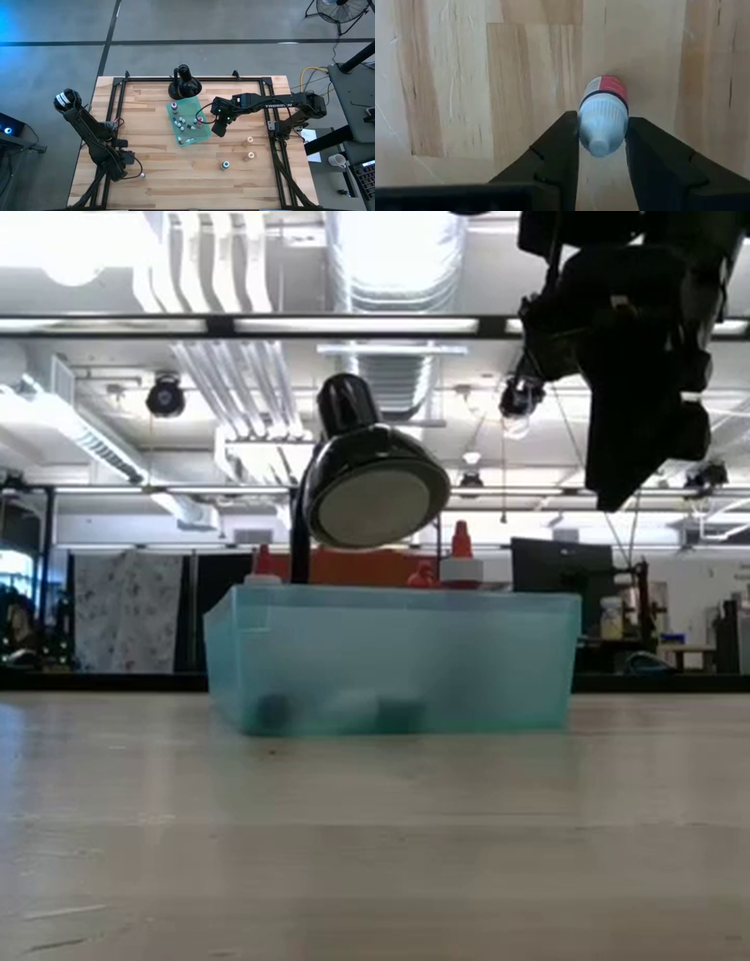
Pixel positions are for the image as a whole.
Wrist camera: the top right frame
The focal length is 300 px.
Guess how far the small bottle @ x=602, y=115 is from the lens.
10.0 centimeters
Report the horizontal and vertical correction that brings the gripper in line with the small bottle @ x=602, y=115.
0.2 centimeters to the left; 0.8 centimeters up
